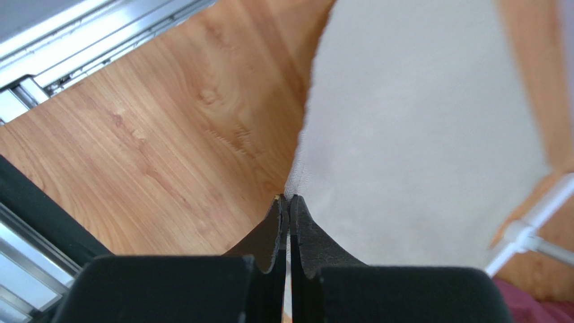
> Tell me the distance from the viewpoint to the spot at 176,260.
(A) 0.7 cm (B) 1.5 cm (C) 7.2 cm (D) 3.3 cm
(D) 3.3 cm
> For the log: distance between the spot at 263,209 and the spot at 559,209?
(A) 134.5 cm (B) 65.9 cm
(B) 65.9 cm
> i need the depth for the spot at 303,39
(A) 15.4 cm (B) 31.2 cm
(B) 31.2 cm
> how far away is the spot at 45,246 from the camera in this shot
(A) 38.4 cm (B) 56.0 cm (C) 26.3 cm
(C) 26.3 cm
> How much distance separates the camera from the spot at 551,53?
(A) 445.2 cm (B) 47.8 cm (C) 100.5 cm (D) 211.5 cm
(B) 47.8 cm
> How far do you reckon the spot at 353,80 is from the spot at 551,53?
(A) 39.2 cm (B) 194.9 cm (C) 66.9 cm (D) 114.2 cm
(A) 39.2 cm
> How far away does the spot at 559,209 sit from the point where this was shot?
(A) 60.9 cm (B) 29.8 cm
(A) 60.9 cm
